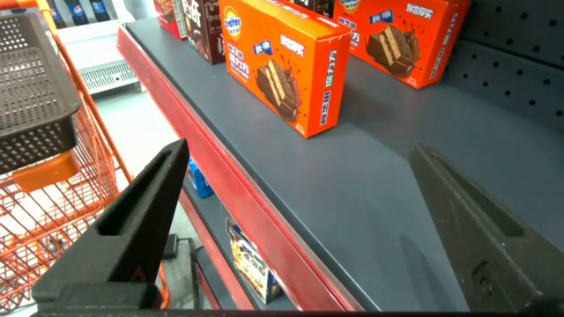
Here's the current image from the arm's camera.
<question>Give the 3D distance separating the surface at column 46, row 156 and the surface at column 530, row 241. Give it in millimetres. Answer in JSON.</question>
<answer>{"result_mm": 563}</answer>
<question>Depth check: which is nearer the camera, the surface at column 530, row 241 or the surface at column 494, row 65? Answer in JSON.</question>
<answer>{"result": "surface at column 530, row 241"}</answer>
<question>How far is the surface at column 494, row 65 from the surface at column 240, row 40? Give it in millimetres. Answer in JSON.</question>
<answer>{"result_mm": 314}</answer>
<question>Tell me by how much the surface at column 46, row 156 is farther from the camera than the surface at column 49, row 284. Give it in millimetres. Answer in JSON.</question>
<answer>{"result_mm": 381}</answer>
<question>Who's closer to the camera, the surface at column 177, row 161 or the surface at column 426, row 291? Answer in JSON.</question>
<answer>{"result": "surface at column 177, row 161"}</answer>
